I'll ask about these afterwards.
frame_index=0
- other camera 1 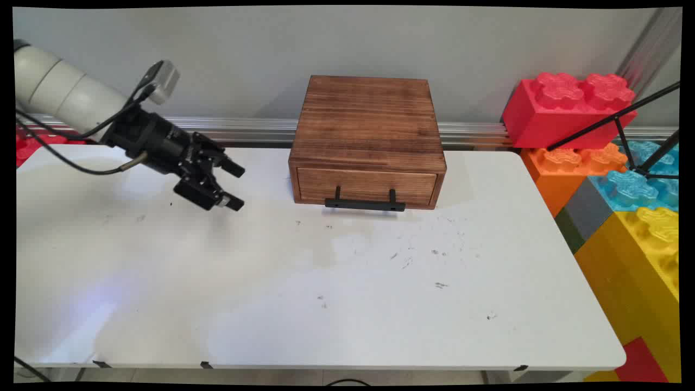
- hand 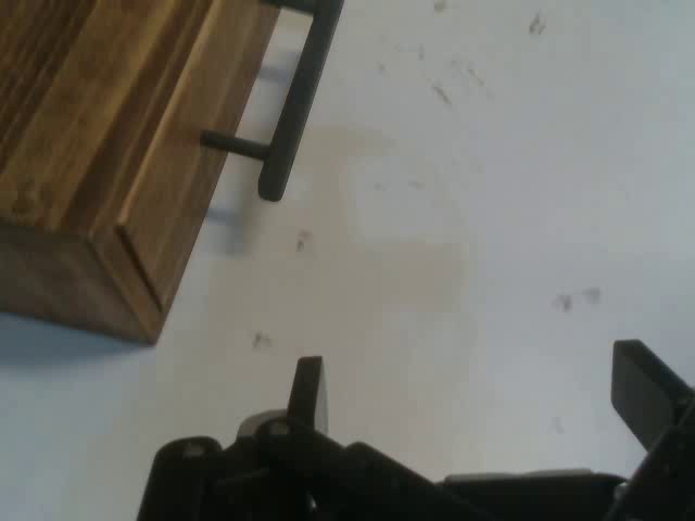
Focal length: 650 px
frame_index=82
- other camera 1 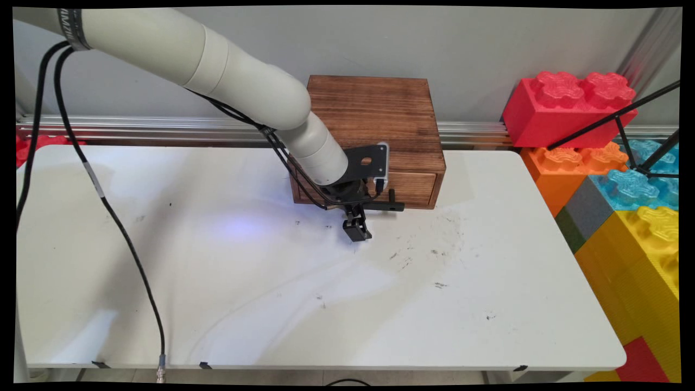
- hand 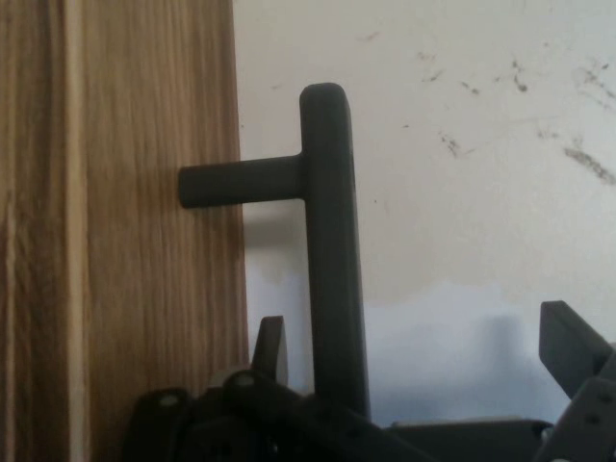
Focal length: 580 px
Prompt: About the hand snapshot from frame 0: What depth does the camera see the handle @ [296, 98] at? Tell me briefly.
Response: Maybe 0.404 metres.

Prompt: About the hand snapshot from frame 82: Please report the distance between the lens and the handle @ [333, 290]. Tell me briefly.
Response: Maybe 0.164 metres.

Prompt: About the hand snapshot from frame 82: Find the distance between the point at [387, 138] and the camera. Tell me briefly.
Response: Depth: 0.240 metres.

